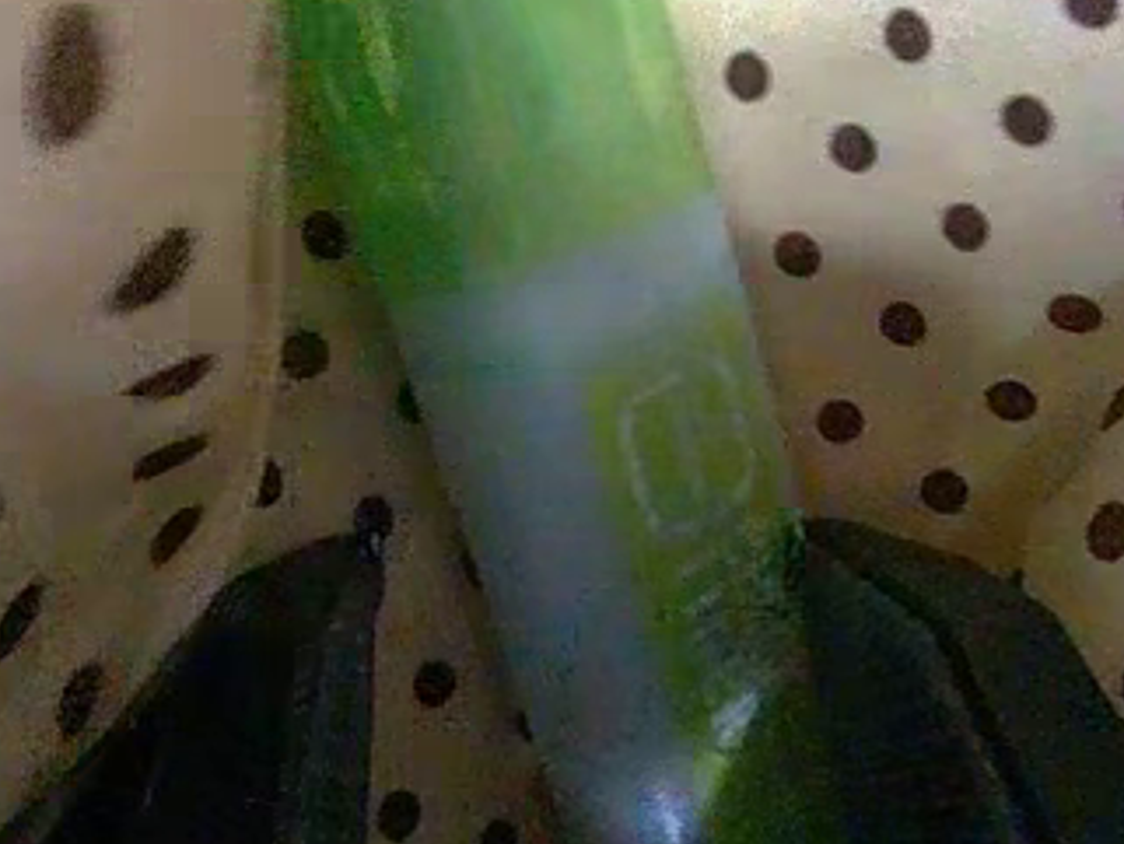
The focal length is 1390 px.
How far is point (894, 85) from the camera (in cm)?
9.7
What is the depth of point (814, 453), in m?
0.111
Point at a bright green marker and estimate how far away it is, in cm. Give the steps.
Position in the image: (526, 316)
Edges: (446, 488), (771, 400)
Apparent span = sqrt((771 - 446)**2 + (488 - 400)**2) = 337 px
True span ~ 2.3 cm
Depth = focal length * true span / apparent span = 1390 * 2.3 / 337 = 9.5 cm
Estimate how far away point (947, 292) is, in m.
0.102
